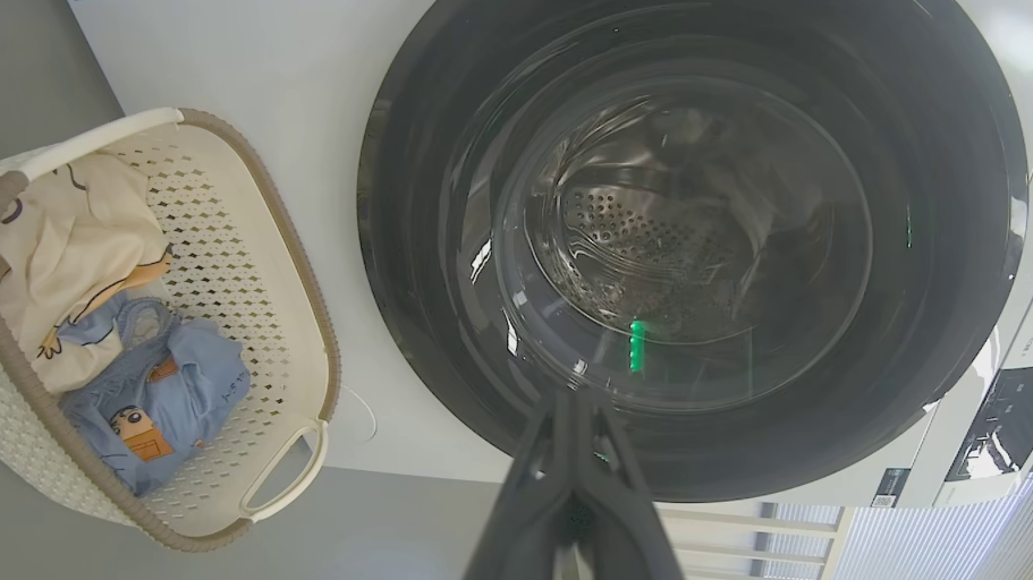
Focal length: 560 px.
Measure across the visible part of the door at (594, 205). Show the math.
Actual size: about 44.1 cm
Edge pixels: (357, 205), (1009, 205)
Size in pixels = 1009 - 357 = 652 px
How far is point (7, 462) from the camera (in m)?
0.34
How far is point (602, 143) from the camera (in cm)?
41.9
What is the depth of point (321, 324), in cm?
51.2
